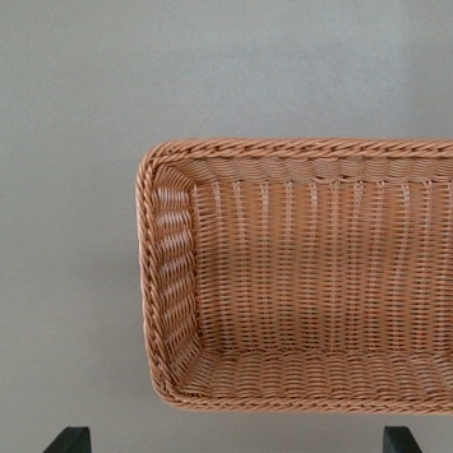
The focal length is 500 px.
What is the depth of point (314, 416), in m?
0.517
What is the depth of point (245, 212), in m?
0.472
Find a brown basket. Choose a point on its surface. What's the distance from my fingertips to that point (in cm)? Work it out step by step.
Where the fingertips would meet: at (238, 437), depth ≈ 16.4 cm
Brown basket: at (165, 269), depth ≈ 43.8 cm
Forward = object depth - fingertip depth = 43.8 - 16.4 = 27.4 cm
Right of the fingertips ≈ -8.2 cm
Down from the fingertips ≈ -4.5 cm
Total distance = √(forward² + right² + down²) = √(27.4² + (-8.2)² + (-4.5)²) = 29.0 cm
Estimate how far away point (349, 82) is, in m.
0.453
